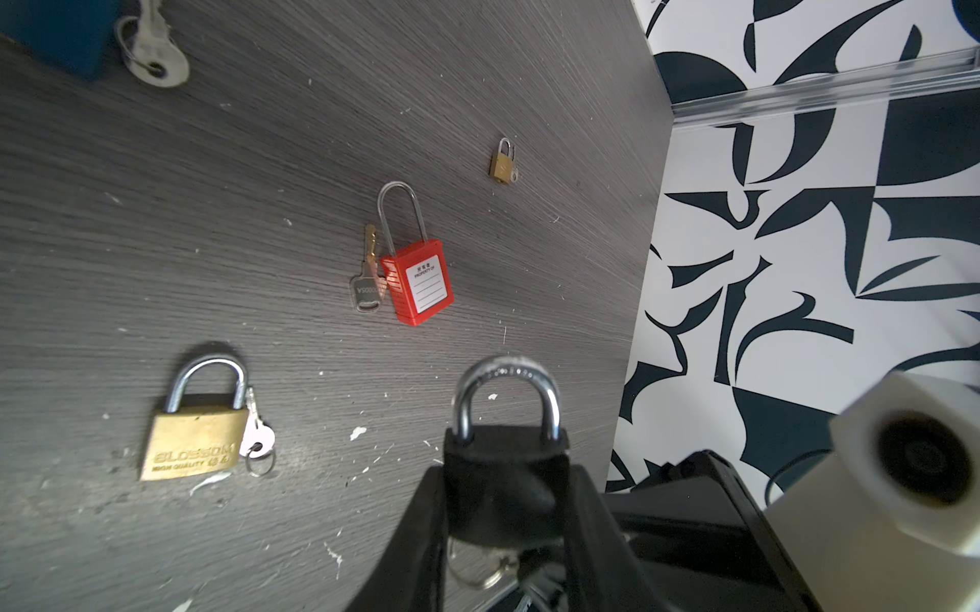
Suppose the picture is reflected across a vertical line. Would the small dark padlock at (505, 473) then sit to the right or left of the small brass padlock at (195, 436)?
left

Trimming the picture strip by strip from its bottom, does the shackle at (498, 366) survive longer than the small dark padlock at (505, 473)?
yes

If the small brass padlock at (195, 436) rolls and bumps the shackle, does the shackle get pushed left or right as the camera sees it?
right

If the photo were rotated 90 degrees clockwise, which would be further right: the red padlock at (416, 273) or the shackle?
the red padlock

Were both items moved onto the same ray from the camera without changing their distances, which would be the occluded one, the small brass padlock at (195, 436) or the shackle?
the small brass padlock

If a radar at the camera scanned the scene, which of the small brass padlock at (195, 436) or the small dark padlock at (505, 473) would give the shorter echo delay?
the small dark padlock

